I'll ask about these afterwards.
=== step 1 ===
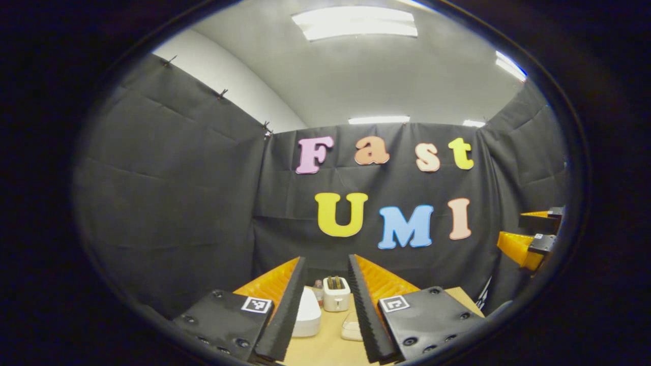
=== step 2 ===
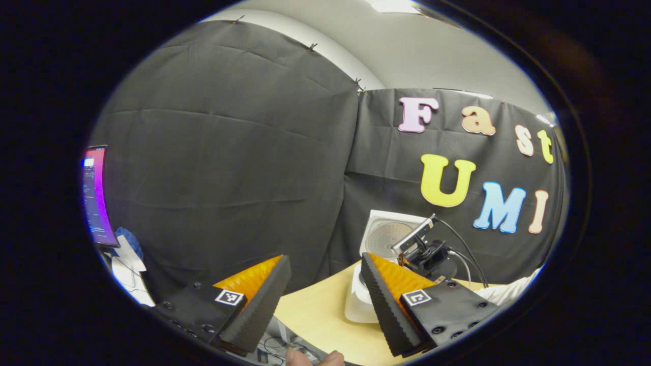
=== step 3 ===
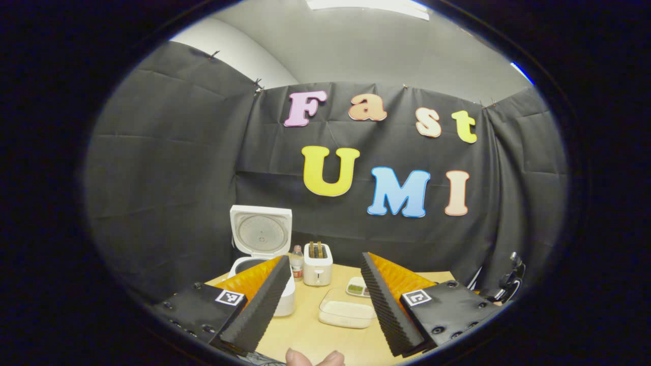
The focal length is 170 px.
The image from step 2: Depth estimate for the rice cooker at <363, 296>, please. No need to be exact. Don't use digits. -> Thirty-seven centimetres
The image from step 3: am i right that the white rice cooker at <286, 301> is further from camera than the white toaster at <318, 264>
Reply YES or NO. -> NO
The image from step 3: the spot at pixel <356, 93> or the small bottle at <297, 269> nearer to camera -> The small bottle at <297, 269>
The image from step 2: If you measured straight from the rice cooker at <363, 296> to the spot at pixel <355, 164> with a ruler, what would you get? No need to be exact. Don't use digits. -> One hundred three centimetres
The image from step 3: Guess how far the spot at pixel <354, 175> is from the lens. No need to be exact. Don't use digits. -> Ninety-seven centimetres
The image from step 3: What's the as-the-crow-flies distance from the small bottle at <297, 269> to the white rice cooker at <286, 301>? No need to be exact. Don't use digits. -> Twenty-eight centimetres
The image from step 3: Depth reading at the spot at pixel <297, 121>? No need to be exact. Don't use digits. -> One hundred nine centimetres
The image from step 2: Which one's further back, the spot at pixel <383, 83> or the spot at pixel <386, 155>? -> The spot at pixel <383, 83>
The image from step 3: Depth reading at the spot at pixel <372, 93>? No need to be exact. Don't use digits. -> Ninety-six centimetres
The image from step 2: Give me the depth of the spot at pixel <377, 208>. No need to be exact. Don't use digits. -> One hundred eight centimetres
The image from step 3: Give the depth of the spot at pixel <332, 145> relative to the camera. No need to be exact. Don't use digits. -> One hundred one centimetres
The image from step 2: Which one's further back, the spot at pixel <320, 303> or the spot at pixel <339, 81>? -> The spot at pixel <339, 81>
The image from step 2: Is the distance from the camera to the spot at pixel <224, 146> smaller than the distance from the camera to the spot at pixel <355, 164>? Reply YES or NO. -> YES
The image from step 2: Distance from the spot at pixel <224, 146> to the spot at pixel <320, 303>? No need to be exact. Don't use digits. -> Eighty-three centimetres
